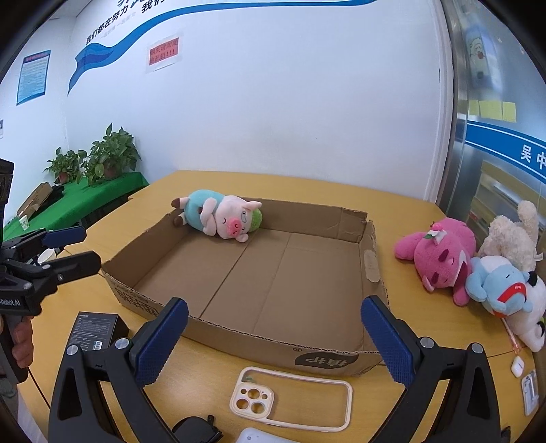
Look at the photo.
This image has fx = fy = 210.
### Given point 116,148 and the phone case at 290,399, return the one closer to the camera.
the phone case at 290,399

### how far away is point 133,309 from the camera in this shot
about 285 millimetres

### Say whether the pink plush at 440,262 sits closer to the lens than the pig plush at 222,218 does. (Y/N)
Y

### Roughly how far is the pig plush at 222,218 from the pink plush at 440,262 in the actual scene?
about 455 millimetres

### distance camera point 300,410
about 187 millimetres

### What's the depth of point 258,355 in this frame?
about 227 millimetres

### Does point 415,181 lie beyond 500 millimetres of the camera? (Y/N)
Y

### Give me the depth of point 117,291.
about 262 millimetres

